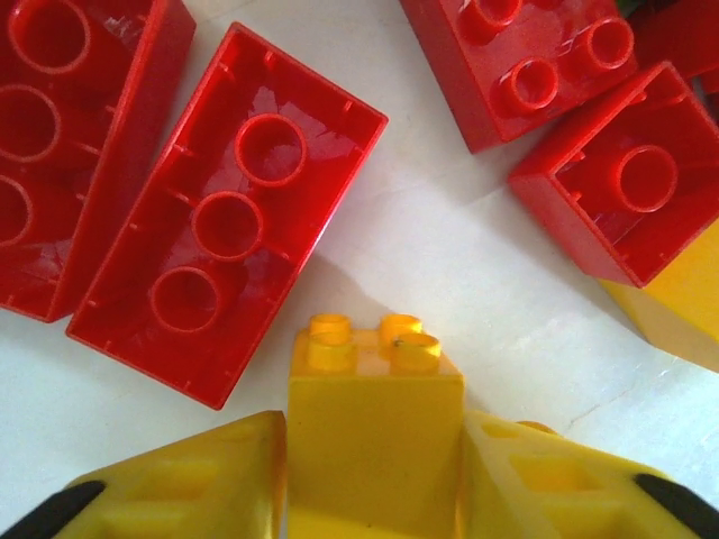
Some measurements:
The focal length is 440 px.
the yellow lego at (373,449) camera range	7.9 cm
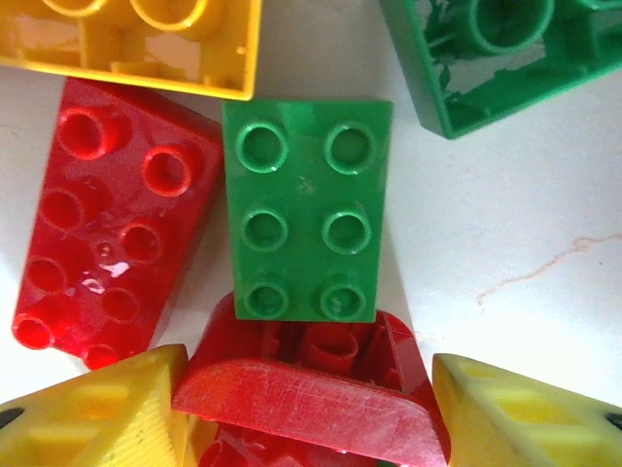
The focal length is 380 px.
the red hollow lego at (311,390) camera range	7.6 cm
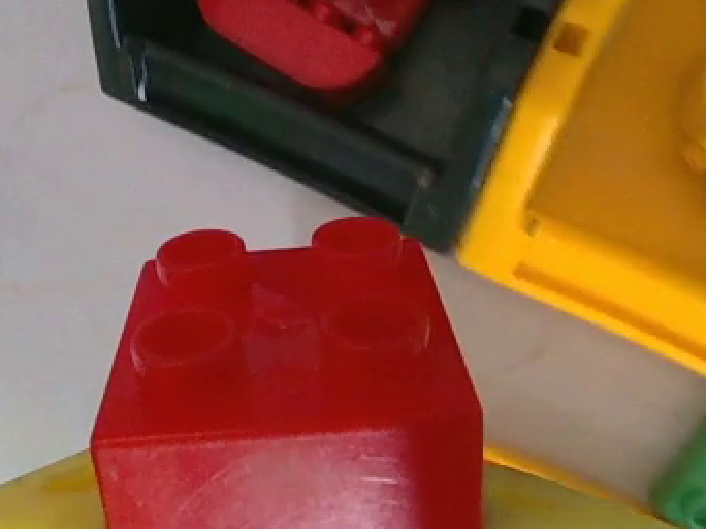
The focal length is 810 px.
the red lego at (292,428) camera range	6.6 cm
